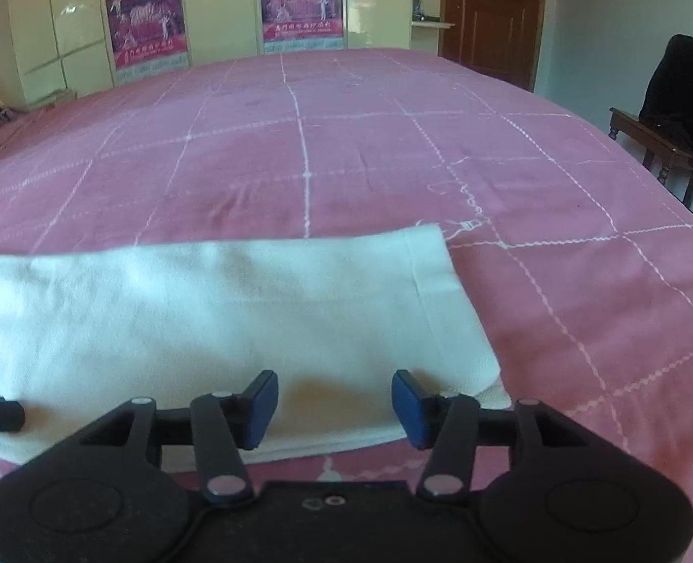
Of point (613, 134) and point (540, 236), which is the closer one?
point (540, 236)

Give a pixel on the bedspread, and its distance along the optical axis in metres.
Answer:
(567, 304), 0.216 metres

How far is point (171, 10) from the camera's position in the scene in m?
1.220

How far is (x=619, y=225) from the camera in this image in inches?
11.55

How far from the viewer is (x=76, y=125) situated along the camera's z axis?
64.4cm

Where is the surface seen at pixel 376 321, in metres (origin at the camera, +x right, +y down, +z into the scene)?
(0.016, 0.021, 0.192)

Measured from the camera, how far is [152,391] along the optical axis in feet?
0.543

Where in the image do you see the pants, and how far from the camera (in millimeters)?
(197, 314), 203 millimeters

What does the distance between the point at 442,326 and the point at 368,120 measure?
1.190ft

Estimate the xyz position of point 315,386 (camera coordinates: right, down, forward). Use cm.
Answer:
(-1.4, 4.9, 16.8)

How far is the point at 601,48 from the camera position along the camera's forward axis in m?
1.531

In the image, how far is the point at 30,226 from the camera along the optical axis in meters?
0.305

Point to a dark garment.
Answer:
[691,96]

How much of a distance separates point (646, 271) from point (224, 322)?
1.104ft

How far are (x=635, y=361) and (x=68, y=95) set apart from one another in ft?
7.049

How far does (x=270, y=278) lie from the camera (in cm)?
22.2

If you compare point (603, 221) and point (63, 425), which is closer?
point (63, 425)

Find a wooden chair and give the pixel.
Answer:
[661,146]

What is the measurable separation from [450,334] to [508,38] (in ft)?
8.974

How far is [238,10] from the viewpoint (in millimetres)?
1308

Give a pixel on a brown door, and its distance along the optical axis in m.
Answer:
(493,13), 1.843 m

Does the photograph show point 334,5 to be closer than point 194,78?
No
